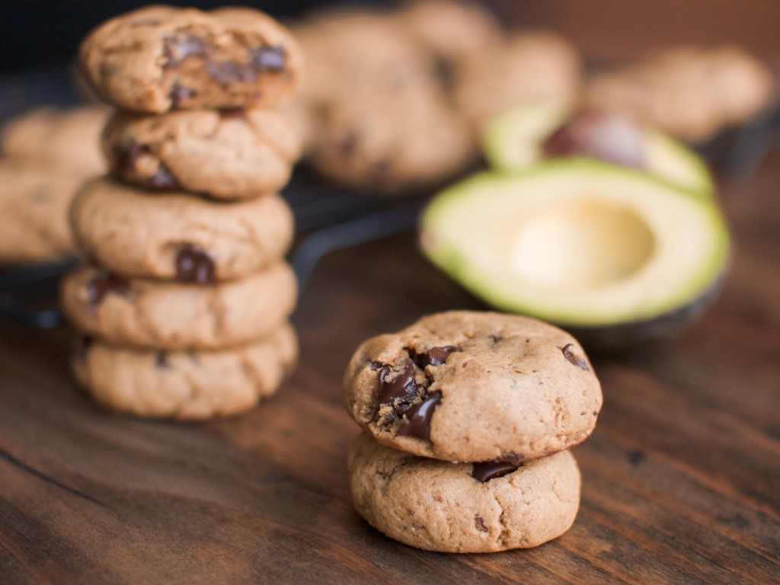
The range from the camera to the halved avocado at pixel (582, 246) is forty-four centimetres.
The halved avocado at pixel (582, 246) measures six centimetres across.
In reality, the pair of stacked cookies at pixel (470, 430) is seven centimetres wide.
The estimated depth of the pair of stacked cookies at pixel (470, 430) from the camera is thirty centimetres.
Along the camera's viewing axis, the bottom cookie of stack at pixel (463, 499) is thirty-one centimetres out.
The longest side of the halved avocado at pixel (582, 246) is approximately ten centimetres.
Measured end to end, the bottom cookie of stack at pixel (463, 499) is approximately six centimetres.
